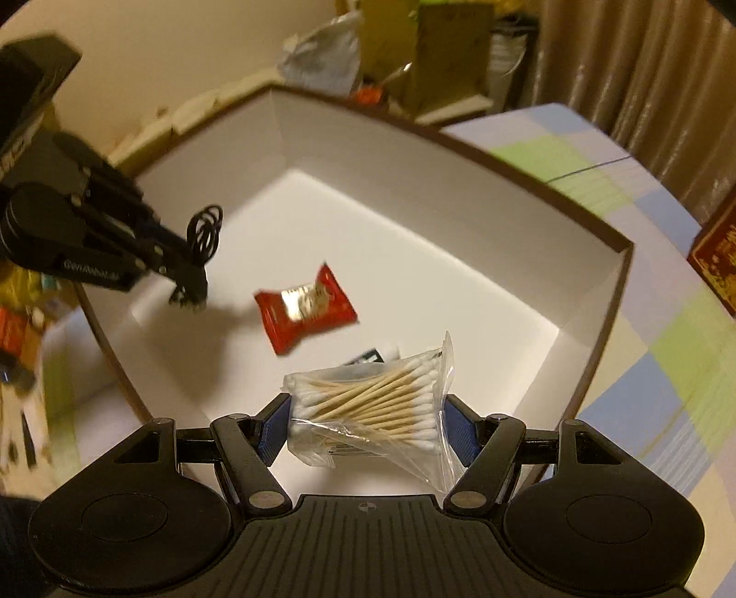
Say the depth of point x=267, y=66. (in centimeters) That's 125.5 cm.
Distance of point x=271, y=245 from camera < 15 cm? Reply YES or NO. NO
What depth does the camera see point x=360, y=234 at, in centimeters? Approximately 31.4 cm.
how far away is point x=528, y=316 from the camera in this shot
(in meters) 0.268 m or so.
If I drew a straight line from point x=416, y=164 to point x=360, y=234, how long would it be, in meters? 0.092 m
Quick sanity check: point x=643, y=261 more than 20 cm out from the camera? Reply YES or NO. YES
